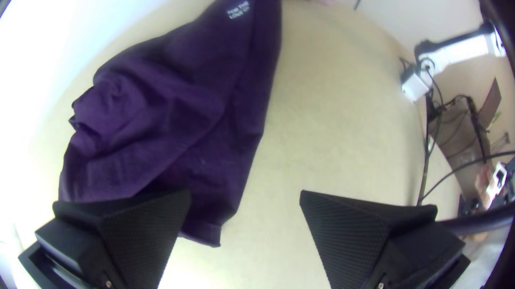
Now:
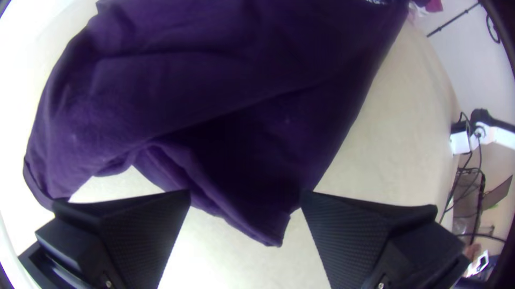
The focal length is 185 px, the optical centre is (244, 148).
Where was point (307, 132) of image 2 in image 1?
[217, 165]
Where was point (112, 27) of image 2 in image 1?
[87, 137]
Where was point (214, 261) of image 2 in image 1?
[192, 267]
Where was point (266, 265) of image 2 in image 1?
[229, 263]
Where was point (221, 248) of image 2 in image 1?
[193, 256]
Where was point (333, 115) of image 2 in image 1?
[236, 143]
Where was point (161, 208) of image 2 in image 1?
on the gripper
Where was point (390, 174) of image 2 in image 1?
[321, 162]
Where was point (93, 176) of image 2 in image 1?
hidden
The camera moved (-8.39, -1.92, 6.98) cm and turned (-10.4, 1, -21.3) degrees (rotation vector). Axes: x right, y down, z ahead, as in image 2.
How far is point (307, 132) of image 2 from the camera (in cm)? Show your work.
Same point in image 1: (217, 165)
Lens distortion: small
With the camera's turn undone = (217, 165) rotated by (10.4, -1, 21.3) degrees = (215, 120)
Shift in x = 215 - 307 = -92 px
Pixels from centre = 215 - 244 = -29 px
Depth = (focal length * move right - pixels from centre * move ahead) / shift = (185 * (-8.39) - (-29) * 6.98) / (-92) = (-1552.15 - (-202.42)) / (-92) = -1349.73 / (-92) = 14.7 cm
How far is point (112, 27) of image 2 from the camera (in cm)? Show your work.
Same point in image 1: (87, 137)
Lens distortion: too large to triangulate
Depth: about 11.3 cm
